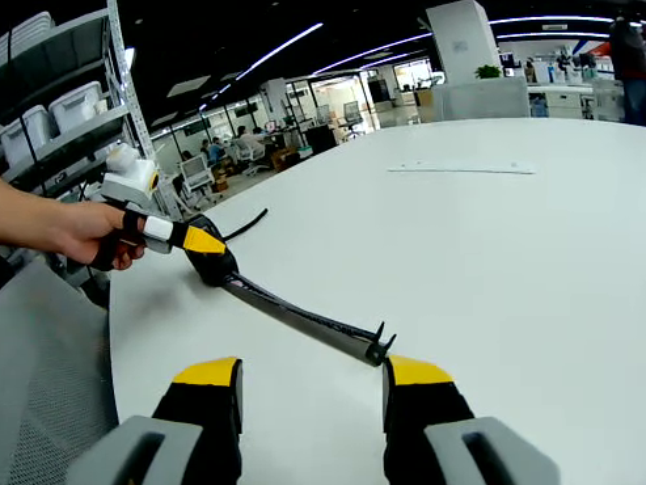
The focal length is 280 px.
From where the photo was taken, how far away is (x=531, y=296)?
0.164 meters

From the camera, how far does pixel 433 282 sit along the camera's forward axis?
22.2 cm

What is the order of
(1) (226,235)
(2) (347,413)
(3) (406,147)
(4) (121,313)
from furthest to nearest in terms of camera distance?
(3) (406,147), (1) (226,235), (4) (121,313), (2) (347,413)

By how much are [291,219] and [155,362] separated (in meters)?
0.308

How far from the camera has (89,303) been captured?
336 millimetres

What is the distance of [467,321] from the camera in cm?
17.3

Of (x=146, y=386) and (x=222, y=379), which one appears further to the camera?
(x=146, y=386)

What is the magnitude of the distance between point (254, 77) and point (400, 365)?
6.105 m

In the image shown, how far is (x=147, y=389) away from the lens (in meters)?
0.191

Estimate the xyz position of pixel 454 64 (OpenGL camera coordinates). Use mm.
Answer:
(2327, 3059, -3727)

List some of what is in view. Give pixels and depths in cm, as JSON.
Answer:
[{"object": "hook", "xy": [379, 346], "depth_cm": 16.8}]

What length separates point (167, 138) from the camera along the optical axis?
4592 mm

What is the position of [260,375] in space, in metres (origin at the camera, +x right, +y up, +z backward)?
(-0.046, -0.100, -0.188)

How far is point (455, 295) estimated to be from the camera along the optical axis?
7.87 inches

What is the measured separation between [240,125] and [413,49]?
3.848m

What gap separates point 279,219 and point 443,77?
5.253m

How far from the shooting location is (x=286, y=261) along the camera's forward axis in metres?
0.335

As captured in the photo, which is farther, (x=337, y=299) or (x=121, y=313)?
(x=121, y=313)
